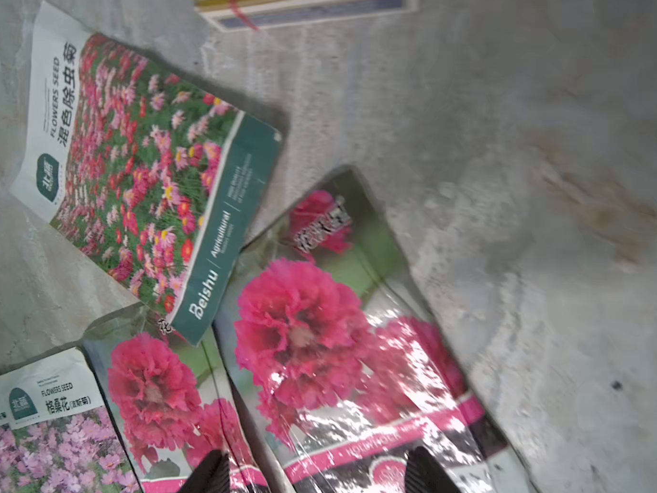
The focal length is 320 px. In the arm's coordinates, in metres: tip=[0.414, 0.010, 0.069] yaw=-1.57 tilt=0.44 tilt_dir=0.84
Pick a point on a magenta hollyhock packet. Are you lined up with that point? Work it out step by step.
Magenta hollyhock packet: pixel (344, 371)
Spot straight below the gripper: (356, 373)
Error right in the picture ≈ -0.005 m
Error up in the picture ≈ -0.001 m
Picture right, in the arm's axes = (cos(yaw), sin(yaw)) = (cos(-1.57), sin(-1.57)) = (0.001, -1.000)
Picture up, in the arm's axes = (-sin(yaw), cos(yaw)) = (1.000, 0.001)
Move = error right × picture right + error up × picture up = -0.005 × (0.001, -1.000) + (-0.001) × (1.000, 0.001) = (-0.001, 0.005) m
Goal = tip + move = (0.414, 0.010) + (-0.001, 0.005) = (0.413, 0.015) m
Distance to move = √((-0.001)² + 0.005²) = 0.005 m
Lined up (within 0.02 m)? 0.005 < 0.02, so yes
